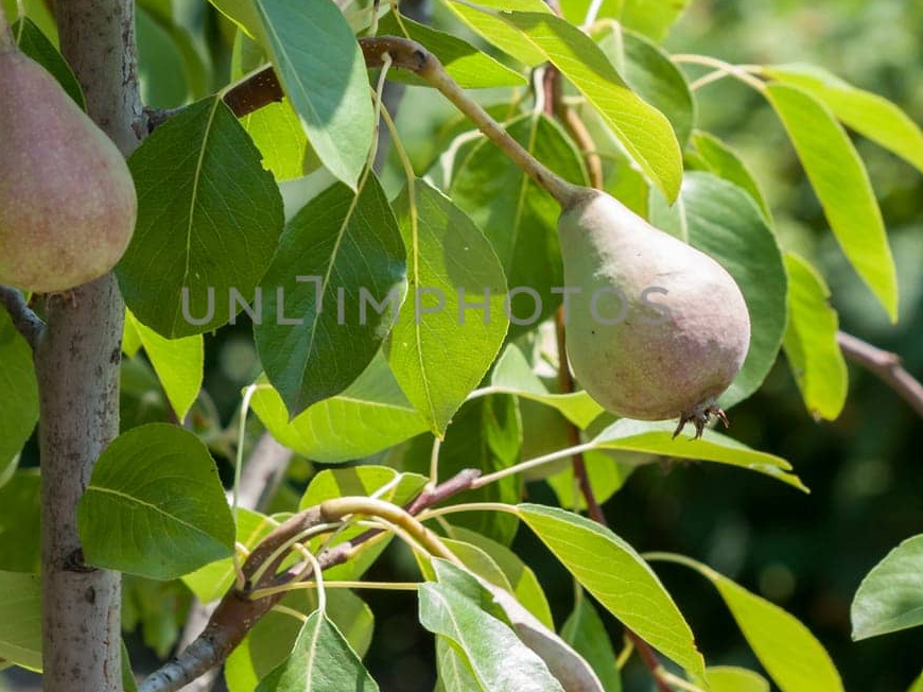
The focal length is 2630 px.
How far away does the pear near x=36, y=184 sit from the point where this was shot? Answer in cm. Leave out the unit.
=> 73.0
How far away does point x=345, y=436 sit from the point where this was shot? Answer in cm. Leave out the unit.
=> 97.6
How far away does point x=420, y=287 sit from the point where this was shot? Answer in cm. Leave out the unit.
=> 87.6
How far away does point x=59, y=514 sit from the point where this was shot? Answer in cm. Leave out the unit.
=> 89.2
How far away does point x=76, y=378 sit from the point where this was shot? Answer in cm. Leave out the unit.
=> 88.1
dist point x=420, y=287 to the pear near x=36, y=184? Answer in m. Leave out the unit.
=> 0.183
